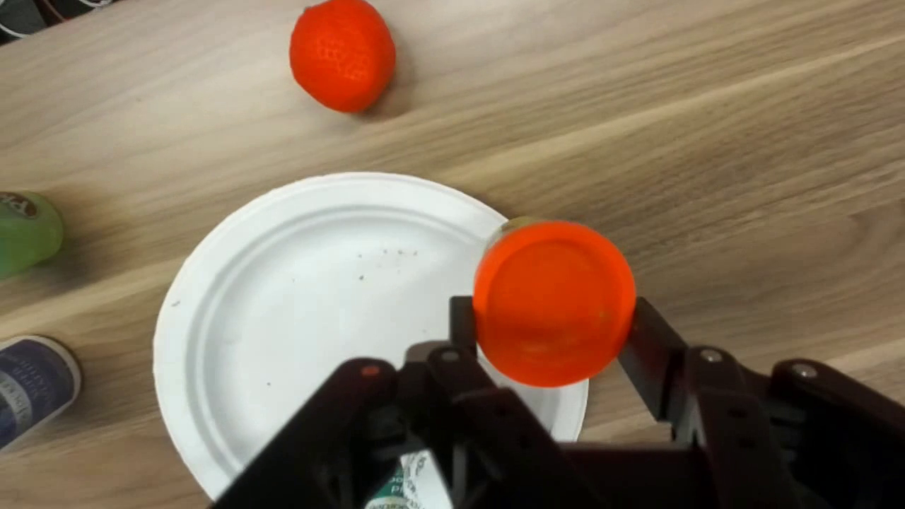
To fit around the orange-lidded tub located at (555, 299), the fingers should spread 49 mm.
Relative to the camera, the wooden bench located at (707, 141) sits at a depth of 253 mm.
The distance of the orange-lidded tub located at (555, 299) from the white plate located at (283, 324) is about 169 mm.
